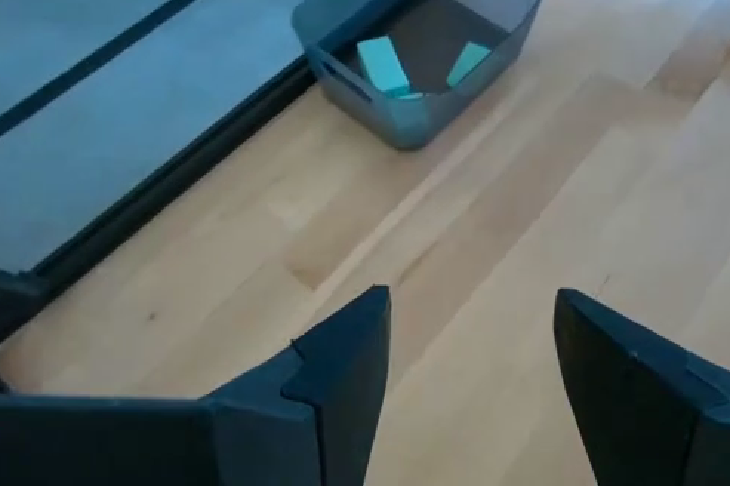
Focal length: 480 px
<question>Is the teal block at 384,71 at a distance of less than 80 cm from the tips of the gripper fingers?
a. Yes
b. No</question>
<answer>a. Yes</answer>
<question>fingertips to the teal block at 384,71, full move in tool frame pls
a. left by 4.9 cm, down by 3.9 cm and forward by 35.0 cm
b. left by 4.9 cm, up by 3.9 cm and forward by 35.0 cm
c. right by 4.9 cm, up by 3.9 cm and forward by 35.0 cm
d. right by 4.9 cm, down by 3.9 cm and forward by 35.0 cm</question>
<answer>b. left by 4.9 cm, up by 3.9 cm and forward by 35.0 cm</answer>
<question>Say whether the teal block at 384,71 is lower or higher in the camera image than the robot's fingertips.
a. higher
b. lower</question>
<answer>a. higher</answer>
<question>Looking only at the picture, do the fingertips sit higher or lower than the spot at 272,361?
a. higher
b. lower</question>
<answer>a. higher</answer>
